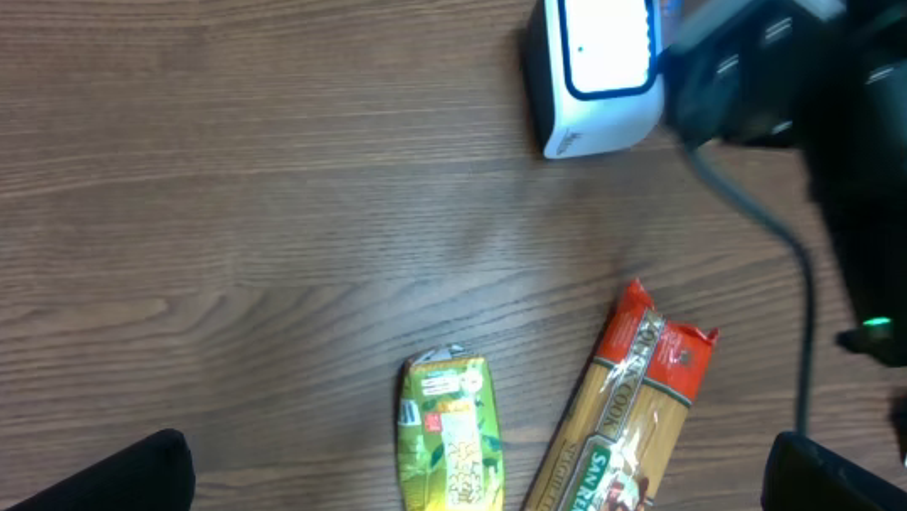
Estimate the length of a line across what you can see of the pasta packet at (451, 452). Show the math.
Actual size ≈ 7.2 cm
Edge pixels: (398, 452), (501, 452)
Size in pixels = 501 − 398 = 103 px
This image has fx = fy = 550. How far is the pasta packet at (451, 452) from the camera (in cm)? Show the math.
Distance from the camera = focal length × actual size ÷ size in pixels = 550 × 7.2 ÷ 103 = 38.4 cm
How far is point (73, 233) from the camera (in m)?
0.383
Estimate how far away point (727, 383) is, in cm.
45.1
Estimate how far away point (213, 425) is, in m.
0.381
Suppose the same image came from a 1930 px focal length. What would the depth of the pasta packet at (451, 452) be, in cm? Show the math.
Distance from the camera = focal length × actual size ÷ size in pixels = 1930 × 7.2 ÷ 103 = 134.9 cm
